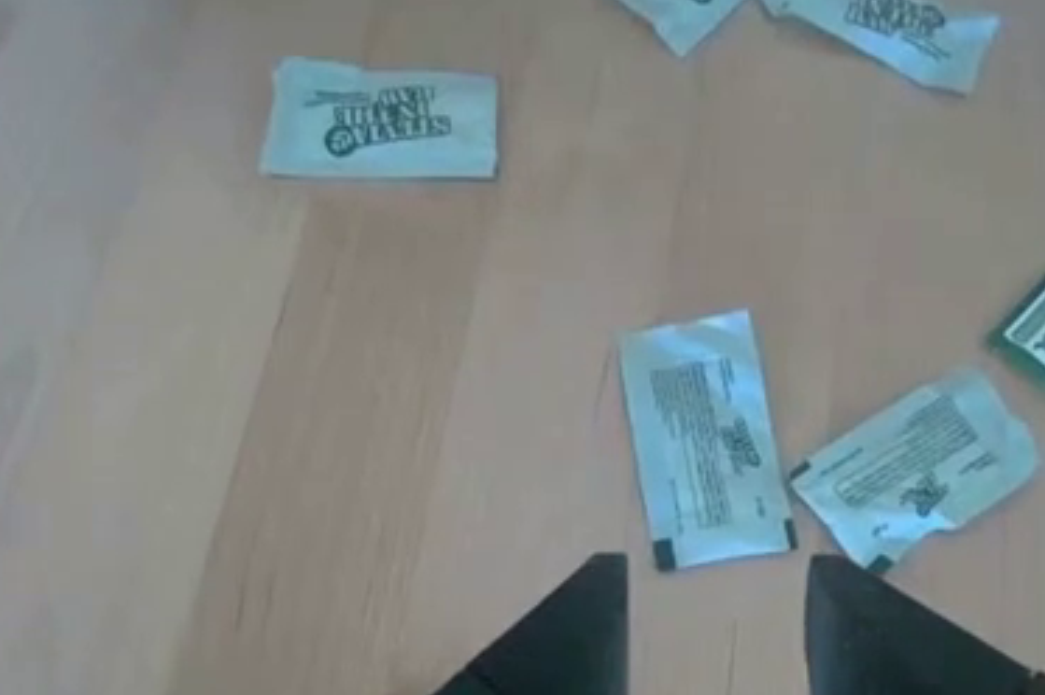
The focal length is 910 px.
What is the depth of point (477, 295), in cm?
23.4
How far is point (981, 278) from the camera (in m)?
0.250
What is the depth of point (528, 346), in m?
0.231
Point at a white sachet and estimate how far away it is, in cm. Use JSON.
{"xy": [390, 124], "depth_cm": 24.6}
